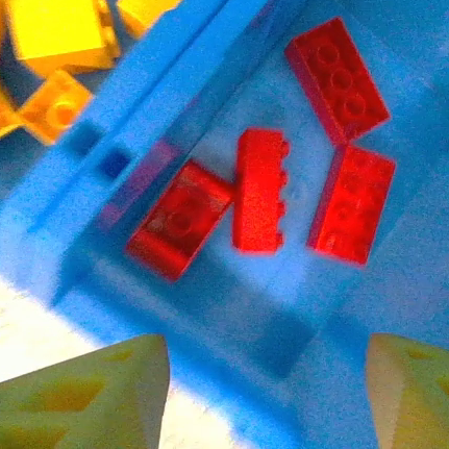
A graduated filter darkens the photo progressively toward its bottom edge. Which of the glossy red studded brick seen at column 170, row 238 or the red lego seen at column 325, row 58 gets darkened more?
the glossy red studded brick
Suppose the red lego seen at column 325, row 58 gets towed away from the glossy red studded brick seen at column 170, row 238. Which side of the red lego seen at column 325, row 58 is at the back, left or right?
left
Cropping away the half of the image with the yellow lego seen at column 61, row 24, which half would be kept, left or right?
right
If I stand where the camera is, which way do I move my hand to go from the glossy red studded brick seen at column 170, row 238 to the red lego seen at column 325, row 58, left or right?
right
